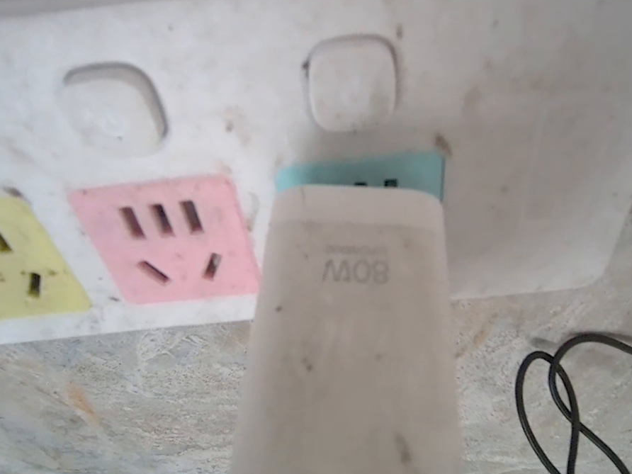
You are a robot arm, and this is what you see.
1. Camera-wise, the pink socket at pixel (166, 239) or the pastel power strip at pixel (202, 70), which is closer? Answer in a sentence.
Depth-wise, of the pink socket at pixel (166, 239) and the pastel power strip at pixel (202, 70), the nearer is the pastel power strip.
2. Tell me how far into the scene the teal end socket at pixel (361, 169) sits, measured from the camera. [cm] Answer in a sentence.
The teal end socket at pixel (361, 169) appears at a camera distance of 10.2 cm.
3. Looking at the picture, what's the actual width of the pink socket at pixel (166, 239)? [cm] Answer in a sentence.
The true width of the pink socket at pixel (166, 239) is 3.7 cm.
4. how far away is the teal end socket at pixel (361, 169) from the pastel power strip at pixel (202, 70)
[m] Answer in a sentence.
A straight line from the pastel power strip at pixel (202, 70) to the teal end socket at pixel (361, 169) would be 0.036 m long.
